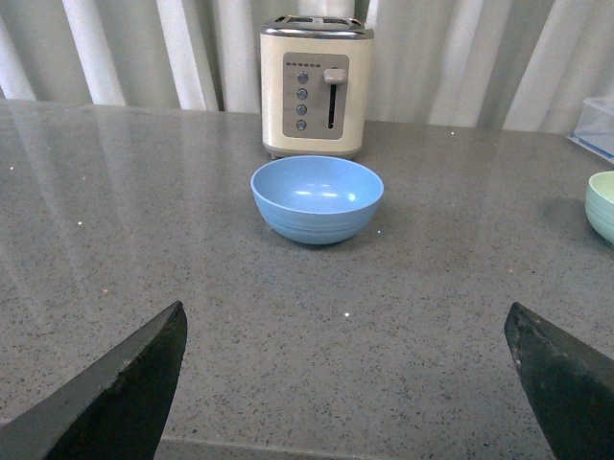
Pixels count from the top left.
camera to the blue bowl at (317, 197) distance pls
The blue bowl at (317, 197) sits about 0.457 m away.
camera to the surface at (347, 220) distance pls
The surface at (347, 220) sits about 0.352 m away.
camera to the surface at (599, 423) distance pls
The surface at (599, 423) sits about 0.072 m away.
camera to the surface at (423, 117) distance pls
The surface at (423, 117) sits about 0.779 m away.
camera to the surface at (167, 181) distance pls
The surface at (167, 181) sits about 0.509 m away.
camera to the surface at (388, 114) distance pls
The surface at (388, 114) sits about 0.772 m away.
